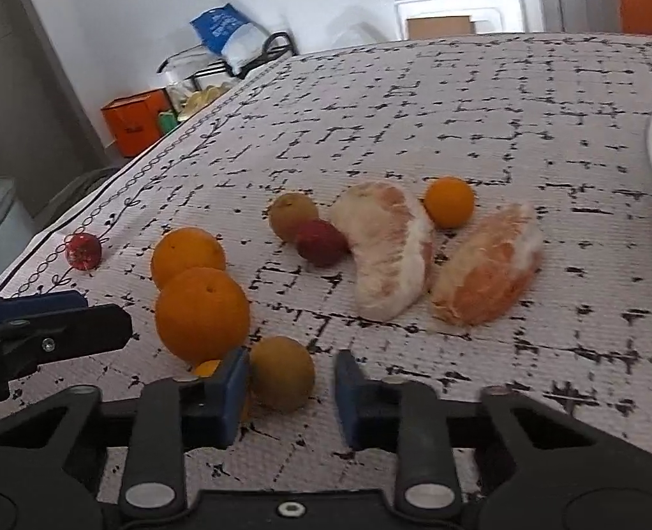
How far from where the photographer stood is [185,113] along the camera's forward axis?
2051 millimetres

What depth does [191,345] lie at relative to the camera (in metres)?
0.186

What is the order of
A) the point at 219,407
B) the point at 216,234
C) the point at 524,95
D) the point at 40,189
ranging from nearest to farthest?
1. the point at 219,407
2. the point at 216,234
3. the point at 524,95
4. the point at 40,189

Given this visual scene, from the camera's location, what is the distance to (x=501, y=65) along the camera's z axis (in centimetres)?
35.7

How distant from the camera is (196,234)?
23.0 cm

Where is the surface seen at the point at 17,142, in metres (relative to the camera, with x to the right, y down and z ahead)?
(-1.685, -0.665, 2.160)

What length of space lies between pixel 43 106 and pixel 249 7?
54.18 inches

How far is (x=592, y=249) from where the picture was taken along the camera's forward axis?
189 millimetres

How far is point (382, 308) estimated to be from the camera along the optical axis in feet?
0.628

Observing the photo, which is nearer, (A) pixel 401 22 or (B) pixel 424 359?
(B) pixel 424 359

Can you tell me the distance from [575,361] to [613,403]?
23 millimetres

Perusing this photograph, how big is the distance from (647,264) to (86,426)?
0.686ft

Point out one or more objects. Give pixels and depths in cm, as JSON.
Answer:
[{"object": "dark red fruit", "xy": [322, 241], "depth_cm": 22.3}, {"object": "brown fruit", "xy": [284, 377], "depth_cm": 16.6}]

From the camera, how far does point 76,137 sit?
8.213ft

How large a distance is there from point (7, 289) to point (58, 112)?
8.545 ft

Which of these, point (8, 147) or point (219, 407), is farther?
point (8, 147)

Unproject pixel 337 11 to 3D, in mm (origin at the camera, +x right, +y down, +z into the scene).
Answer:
(60, -992, 1688)

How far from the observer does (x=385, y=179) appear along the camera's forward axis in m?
0.266
